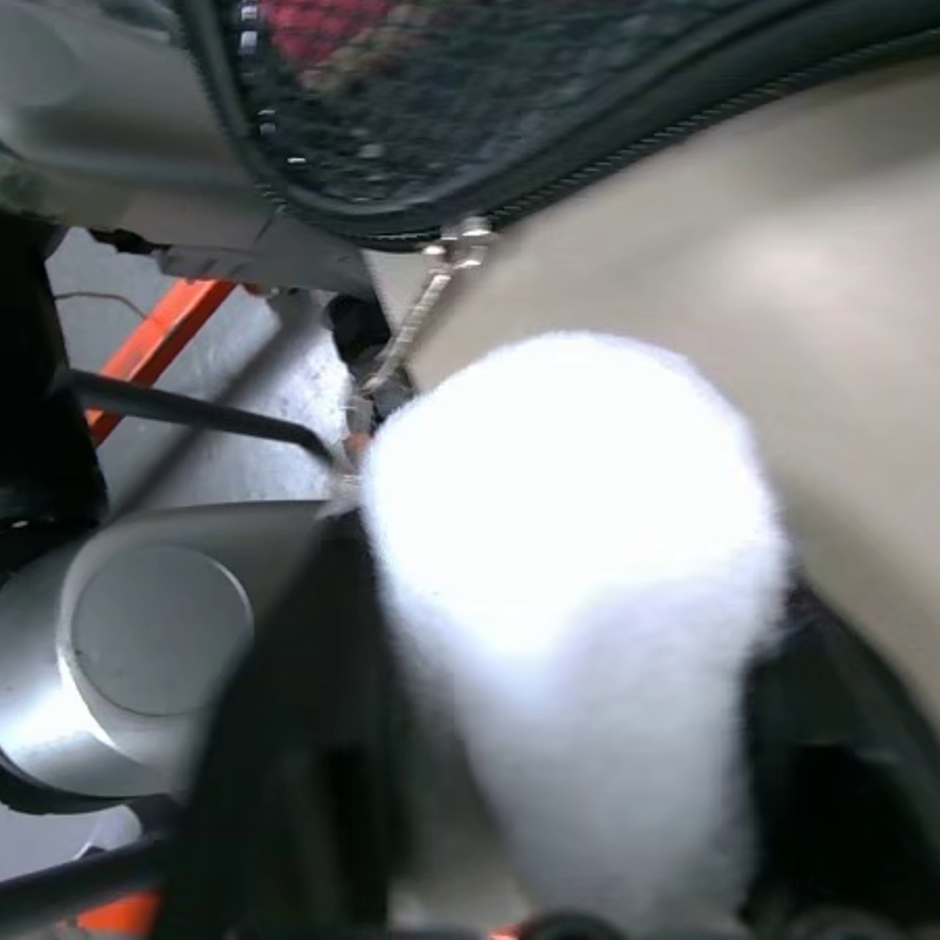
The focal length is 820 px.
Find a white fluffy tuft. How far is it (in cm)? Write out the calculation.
Location: (567, 545)
Endpoints: (423, 683), (786, 579)
Size in pixels = √((786 − 423)² + (683 − 579)²) = 378 px
Physical size ≈ 3.1 cm
Distance = focal length × physical size ÷ size in pixels = 820 × 3.1 ÷ 378 = 6.7 cm
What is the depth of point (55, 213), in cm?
33.7
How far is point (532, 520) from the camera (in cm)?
6.6
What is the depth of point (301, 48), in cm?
13.4
